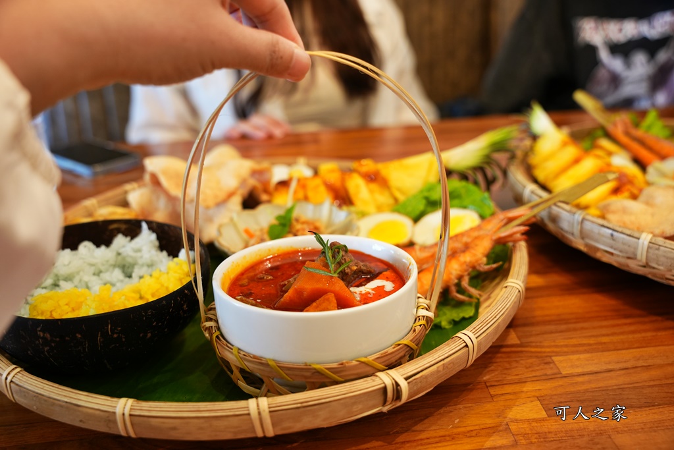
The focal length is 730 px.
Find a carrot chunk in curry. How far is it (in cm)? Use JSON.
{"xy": [315, 289], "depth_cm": 40.3}
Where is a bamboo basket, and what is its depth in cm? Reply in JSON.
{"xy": [310, 372], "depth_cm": 39.2}
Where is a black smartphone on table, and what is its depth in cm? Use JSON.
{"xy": [95, 158], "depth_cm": 85.4}
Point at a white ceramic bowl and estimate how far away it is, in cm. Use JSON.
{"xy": [316, 326], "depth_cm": 38.8}
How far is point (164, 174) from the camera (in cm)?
62.2
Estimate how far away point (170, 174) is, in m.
0.626
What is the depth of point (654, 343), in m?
0.465
